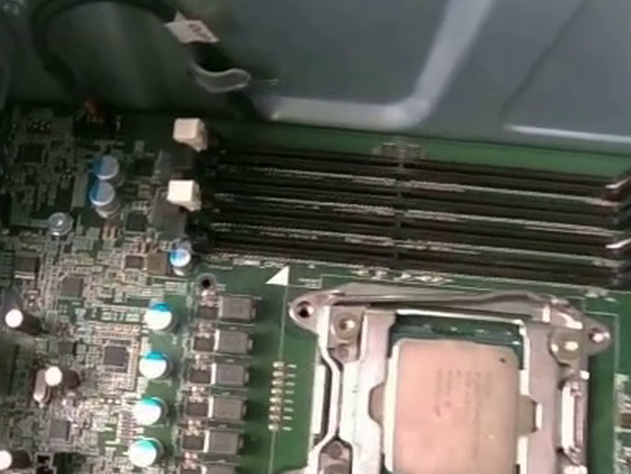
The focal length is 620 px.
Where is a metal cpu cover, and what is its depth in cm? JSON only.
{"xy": [449, 434], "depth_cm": 18.4}
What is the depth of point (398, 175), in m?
0.20
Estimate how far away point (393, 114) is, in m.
0.20
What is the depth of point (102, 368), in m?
0.19
